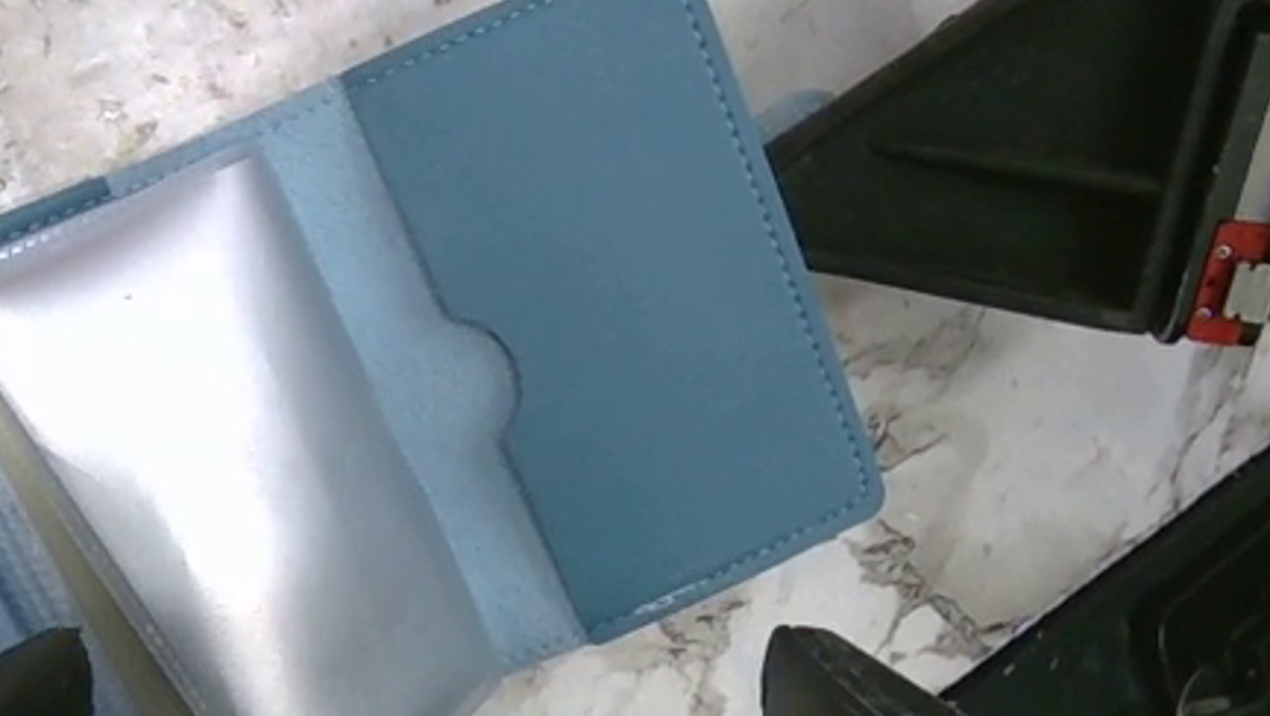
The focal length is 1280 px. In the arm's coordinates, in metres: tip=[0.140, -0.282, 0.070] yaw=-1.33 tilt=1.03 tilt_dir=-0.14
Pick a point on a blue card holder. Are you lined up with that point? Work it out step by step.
Blue card holder: pixel (541, 145)
Spot straight below the gripper: (294, 637)
Gap right in the picture: about 0.038 m
Gap up in the picture: about 0.076 m
Picture right, in the arm's axes = (cos(yaw), sin(yaw)) = (cos(-1.33), sin(-1.33)) = (0.238, -0.971)
Picture up, in the arm's axes = (-sin(yaw), cos(yaw)) = (0.971, 0.238)
Move = gap right * picture right + gap up * picture up = 0.038 * (0.238, -0.971) + 0.076 * (0.971, 0.238) = (0.083, -0.019) m
Goal = tip + move = (0.140, -0.282) + (0.083, -0.019) = (0.223, -0.301) m
Distance to move = sqrt(0.083^2 + (-0.019)^2) = 0.085 m
Lined up (within 0.02 m)? 0.085 >= 0.02, so no
